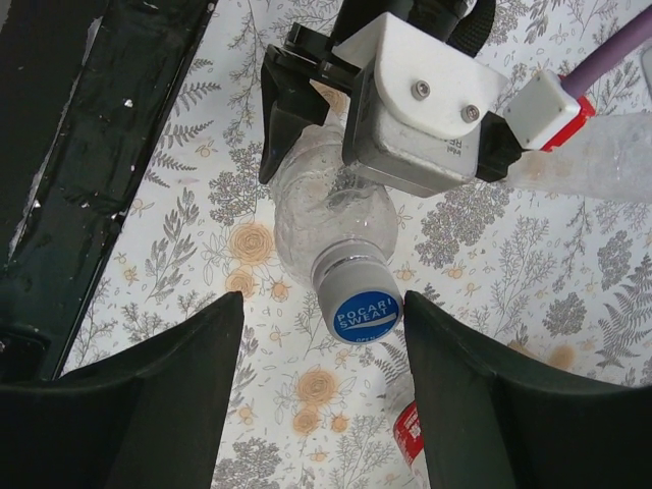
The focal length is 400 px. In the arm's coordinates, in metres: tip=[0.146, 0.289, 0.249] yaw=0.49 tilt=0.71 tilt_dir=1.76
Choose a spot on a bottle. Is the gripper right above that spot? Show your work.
Bottle: pixel (336, 229)
Where the gripper would land: (322, 300)
Gap right in the image ≈ 0.011 m
Gap up in the image ≈ 0.023 m
Image right, in the arm's axes = (cos(yaw), sin(yaw)) = (cos(0.49), sin(0.49)) = (0.882, 0.471)
Image up, in the arm's axes = (-sin(yaw), cos(yaw)) = (-0.471, 0.882)
Move = gap right × image right + gap up × image up = 0.011 × (0.882, 0.471) + 0.023 × (-0.471, 0.882) = (-0.001, 0.025) m
Goal = tip + move = (0.146, 0.289) + (-0.001, 0.025) = (0.145, 0.314) m
Distance to move = √((-0.001)² + 0.025²) = 0.025 m
Lined up (within 0.02 m)? 0.025 ≥ 0.02, so no
